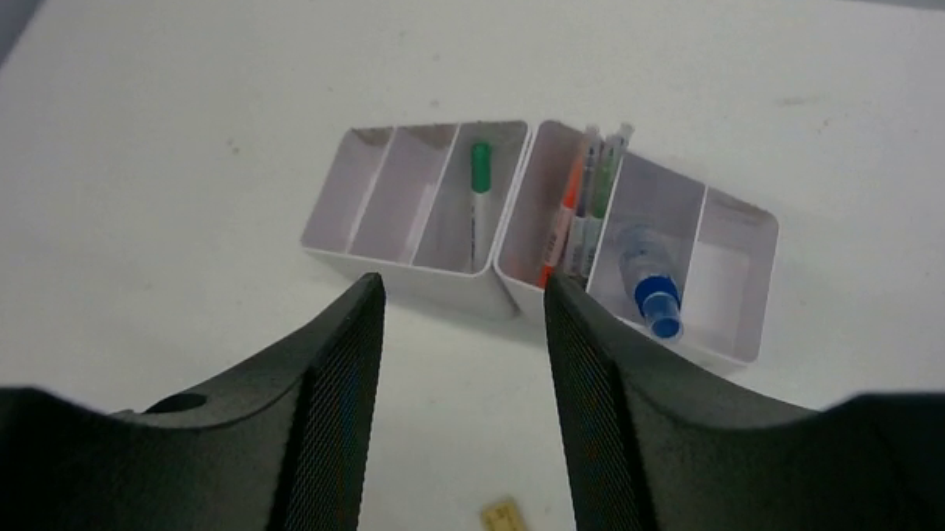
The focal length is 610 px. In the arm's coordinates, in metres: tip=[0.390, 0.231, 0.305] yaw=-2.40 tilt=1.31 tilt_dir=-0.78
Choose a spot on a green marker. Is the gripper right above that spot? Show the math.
Green marker: pixel (480, 184)
Where the gripper would land: (552, 403)
Error right in the picture ≈ -0.032 m
Error up in the picture ≈ 0.122 m
Picture right, in the arm's axes = (cos(yaw), sin(yaw)) = (cos(-2.40), sin(-2.40)) = (-0.737, -0.675)
Picture up, in the arm's axes = (-sin(yaw), cos(yaw)) = (0.675, -0.737)
Move = error right × picture right + error up × picture up = -0.032 × (-0.737, -0.675) + 0.122 × (0.675, -0.737) = (0.106, -0.068) m
Target = tip + move = (0.390, 0.231) + (0.106, -0.068) = (0.496, 0.163) m
Length of the move = √(0.106² + (-0.068)²) = 0.126 m
Lined up (within 0.02 m)? 0.126 ≥ 0.02, so no
